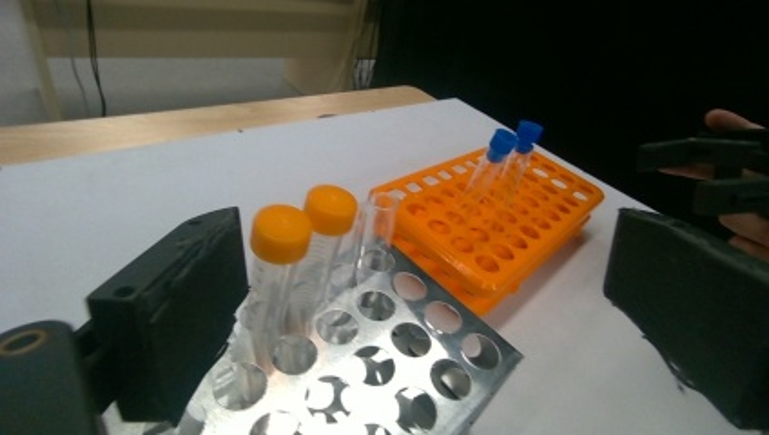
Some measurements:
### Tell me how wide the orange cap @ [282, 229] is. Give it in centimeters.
2.0 centimeters

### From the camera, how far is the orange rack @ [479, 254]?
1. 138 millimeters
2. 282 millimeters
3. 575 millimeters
2. 282 millimeters

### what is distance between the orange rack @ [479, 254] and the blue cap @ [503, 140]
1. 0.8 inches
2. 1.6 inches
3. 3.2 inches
3. 3.2 inches

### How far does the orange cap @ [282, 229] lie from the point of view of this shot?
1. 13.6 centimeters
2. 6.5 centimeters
1. 13.6 centimeters

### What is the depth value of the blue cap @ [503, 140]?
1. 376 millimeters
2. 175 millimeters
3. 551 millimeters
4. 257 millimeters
4. 257 millimeters

